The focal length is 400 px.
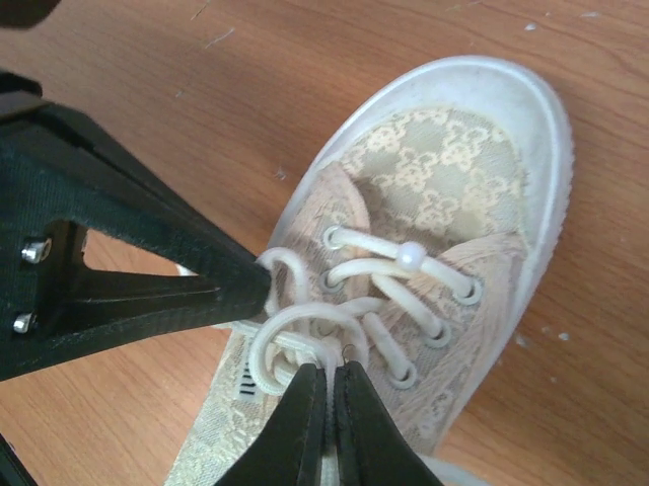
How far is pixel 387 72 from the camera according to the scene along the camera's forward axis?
201mm

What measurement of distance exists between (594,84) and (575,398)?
0.431 ft

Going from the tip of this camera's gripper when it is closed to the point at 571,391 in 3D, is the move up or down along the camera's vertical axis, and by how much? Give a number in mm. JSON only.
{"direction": "down", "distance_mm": 22}

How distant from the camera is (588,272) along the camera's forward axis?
0.509 ft

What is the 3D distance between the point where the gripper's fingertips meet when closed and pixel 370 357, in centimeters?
2.8

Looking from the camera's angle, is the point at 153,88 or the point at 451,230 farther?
the point at 153,88

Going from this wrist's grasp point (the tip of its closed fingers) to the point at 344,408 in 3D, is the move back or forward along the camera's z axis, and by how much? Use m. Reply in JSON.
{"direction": "back", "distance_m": 0.019}

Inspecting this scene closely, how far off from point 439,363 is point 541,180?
0.211ft

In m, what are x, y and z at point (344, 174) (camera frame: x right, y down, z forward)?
(0.007, -0.024, 0.141)

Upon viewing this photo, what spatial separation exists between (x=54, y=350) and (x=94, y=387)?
0.124 meters

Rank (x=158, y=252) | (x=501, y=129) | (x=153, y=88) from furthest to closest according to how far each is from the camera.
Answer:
(x=153, y=88), (x=501, y=129), (x=158, y=252)

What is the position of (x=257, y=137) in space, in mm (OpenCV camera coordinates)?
(-37, -57, 214)

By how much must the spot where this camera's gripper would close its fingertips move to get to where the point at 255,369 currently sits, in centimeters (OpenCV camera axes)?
(-2.1, 0.2, 1.5)

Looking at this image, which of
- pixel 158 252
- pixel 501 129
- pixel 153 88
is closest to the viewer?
pixel 158 252

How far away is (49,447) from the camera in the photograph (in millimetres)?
207

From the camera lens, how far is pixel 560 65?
177 millimetres

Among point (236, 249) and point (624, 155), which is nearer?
point (236, 249)

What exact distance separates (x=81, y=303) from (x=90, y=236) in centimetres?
13.3

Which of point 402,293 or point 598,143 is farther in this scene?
point 598,143

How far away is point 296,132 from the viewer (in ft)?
0.683

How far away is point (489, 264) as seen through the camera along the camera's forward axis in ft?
0.393

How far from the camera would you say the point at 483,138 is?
13.0cm

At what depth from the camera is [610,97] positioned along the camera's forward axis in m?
0.167

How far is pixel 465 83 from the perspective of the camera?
0.434ft

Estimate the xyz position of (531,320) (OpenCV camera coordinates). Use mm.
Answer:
(82, 31, 157)

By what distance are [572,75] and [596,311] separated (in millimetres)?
103

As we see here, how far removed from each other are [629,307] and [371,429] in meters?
0.139
